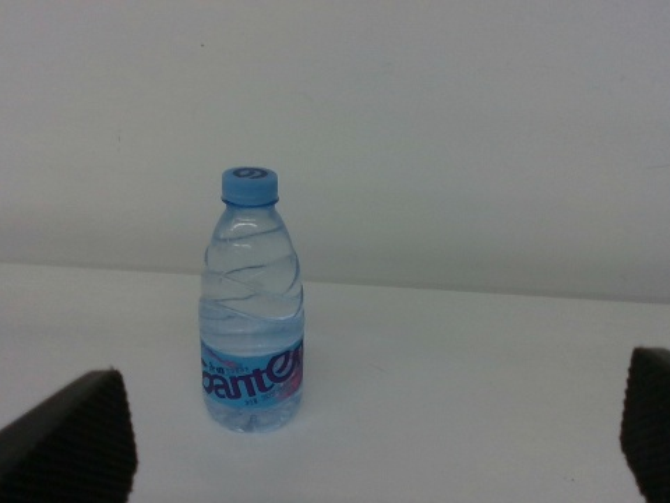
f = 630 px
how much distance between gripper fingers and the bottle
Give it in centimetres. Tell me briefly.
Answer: The fingertips are 25.2 centimetres from the bottle.
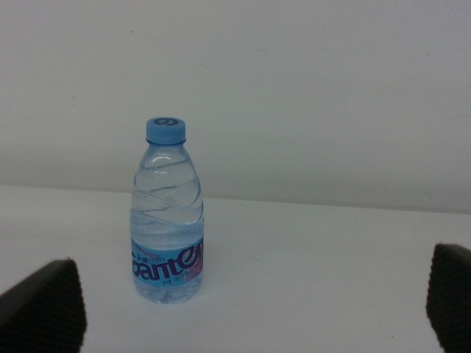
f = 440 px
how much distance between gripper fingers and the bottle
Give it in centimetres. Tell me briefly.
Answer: The fingertips are 25.2 centimetres from the bottle.
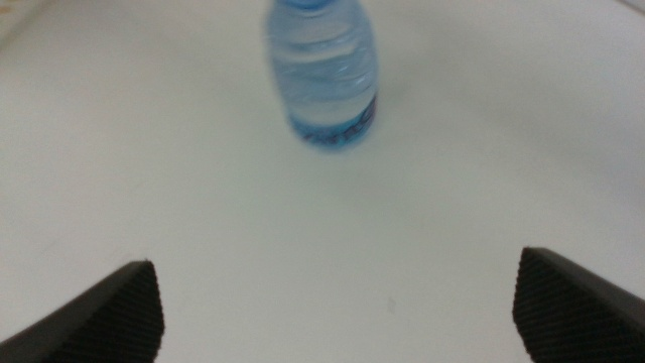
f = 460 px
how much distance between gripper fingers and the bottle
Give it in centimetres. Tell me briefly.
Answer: The fingertips are 17.0 centimetres from the bottle.
